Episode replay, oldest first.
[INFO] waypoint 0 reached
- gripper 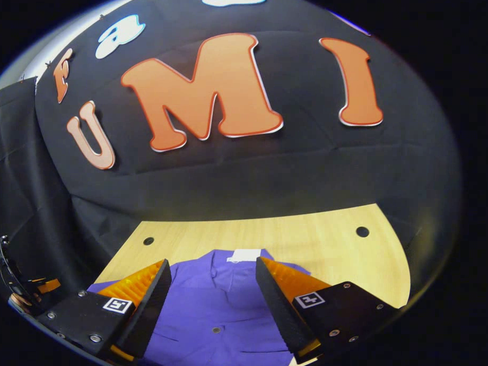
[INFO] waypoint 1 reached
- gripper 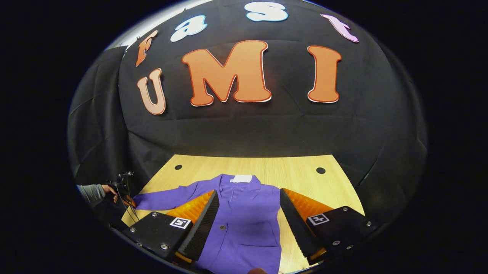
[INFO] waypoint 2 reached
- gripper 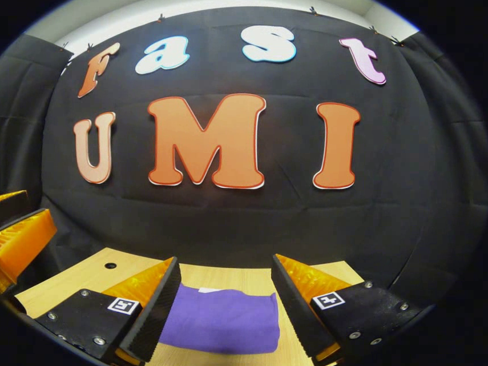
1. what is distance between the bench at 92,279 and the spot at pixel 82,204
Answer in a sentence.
In the real scene, the bench at 92,279 and the spot at pixel 82,204 are separated by 36.4 centimeters, point to point.
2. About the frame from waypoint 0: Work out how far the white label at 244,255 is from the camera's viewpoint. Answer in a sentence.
Looking through the camera, the white label at 244,255 is about 48.5 centimeters away.
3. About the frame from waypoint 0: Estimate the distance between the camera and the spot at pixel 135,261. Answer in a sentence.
The range from the camera to the spot at pixel 135,261 is 48.3 centimeters.
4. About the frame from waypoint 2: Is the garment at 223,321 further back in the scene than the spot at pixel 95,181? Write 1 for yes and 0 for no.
0
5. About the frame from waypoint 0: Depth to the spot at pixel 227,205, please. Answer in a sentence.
The depth of the spot at pixel 227,205 is 60.3 centimeters.
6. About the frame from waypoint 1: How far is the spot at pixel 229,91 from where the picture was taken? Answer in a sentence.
As far as I can tell, the spot at pixel 229,91 is 44.8 centimeters from the camera.
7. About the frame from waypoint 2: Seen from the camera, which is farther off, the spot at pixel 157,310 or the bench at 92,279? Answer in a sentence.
Out of the spot at pixel 157,310 and the bench at 92,279, the one further from the camera is the bench at 92,279.
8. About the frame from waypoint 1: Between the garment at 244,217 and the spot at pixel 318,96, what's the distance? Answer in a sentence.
Between the garment at 244,217 and the spot at pixel 318,96, the distance is 59.4 centimeters.
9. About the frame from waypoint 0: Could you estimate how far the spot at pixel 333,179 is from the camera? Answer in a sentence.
The spot at pixel 333,179 sits 49.3 centimeters from the camera.
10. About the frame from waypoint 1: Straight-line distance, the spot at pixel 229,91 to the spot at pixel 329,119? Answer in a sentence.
Between the spot at pixel 229,91 and the spot at pixel 329,119, the distance is 46.9 centimeters.
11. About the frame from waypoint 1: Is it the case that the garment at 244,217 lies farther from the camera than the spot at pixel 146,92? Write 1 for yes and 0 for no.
0
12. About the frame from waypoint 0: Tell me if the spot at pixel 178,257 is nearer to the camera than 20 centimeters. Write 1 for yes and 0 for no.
0
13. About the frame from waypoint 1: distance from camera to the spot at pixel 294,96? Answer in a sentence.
The range from the camera to the spot at pixel 294,96 is 43.2 centimeters.
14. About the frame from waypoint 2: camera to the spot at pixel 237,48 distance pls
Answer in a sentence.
Relative to the camera, the spot at pixel 237,48 sits at a depth of 42.9 centimeters.
